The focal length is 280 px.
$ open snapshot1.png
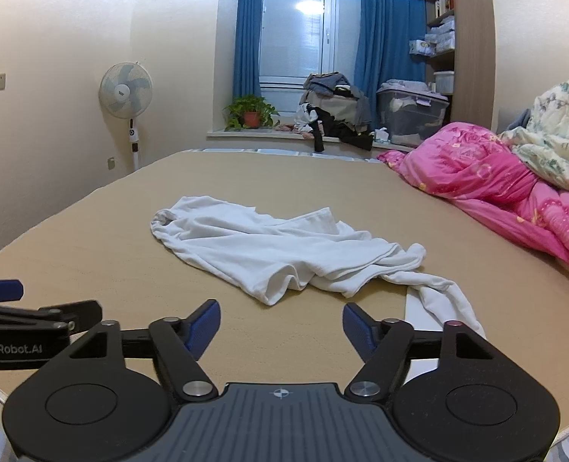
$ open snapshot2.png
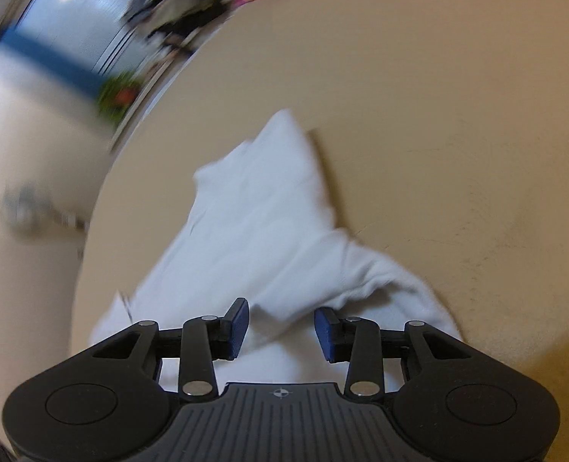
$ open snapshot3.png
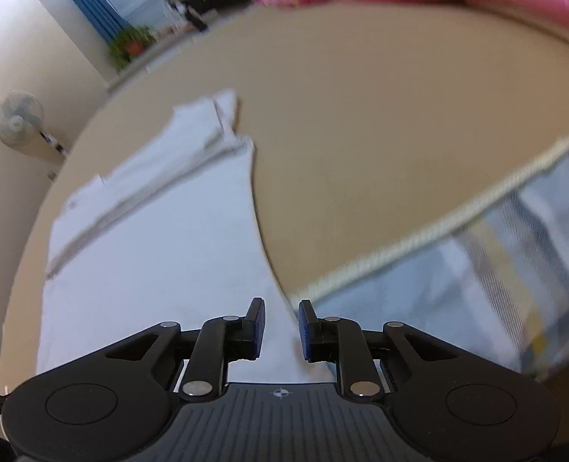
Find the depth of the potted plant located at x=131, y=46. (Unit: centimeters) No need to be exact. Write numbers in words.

one hundred seventy-four centimetres

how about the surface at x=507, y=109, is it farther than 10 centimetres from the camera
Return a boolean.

true

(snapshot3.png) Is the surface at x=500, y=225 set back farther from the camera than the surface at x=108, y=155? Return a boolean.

false

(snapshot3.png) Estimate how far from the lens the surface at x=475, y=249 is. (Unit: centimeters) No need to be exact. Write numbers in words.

eighteen centimetres

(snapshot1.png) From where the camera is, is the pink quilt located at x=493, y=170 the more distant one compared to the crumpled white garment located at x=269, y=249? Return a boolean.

true

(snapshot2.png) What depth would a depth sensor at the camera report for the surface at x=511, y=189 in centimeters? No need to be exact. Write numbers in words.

eleven centimetres

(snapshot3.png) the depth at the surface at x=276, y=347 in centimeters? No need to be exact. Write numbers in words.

twenty centimetres

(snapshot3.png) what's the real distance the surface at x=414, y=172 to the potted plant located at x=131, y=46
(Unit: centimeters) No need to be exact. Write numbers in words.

two hundred fifty-two centimetres

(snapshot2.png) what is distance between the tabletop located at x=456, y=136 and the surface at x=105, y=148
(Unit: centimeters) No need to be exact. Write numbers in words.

two hundred eleven centimetres

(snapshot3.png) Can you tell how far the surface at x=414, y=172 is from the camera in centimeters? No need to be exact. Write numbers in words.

twenty-four centimetres

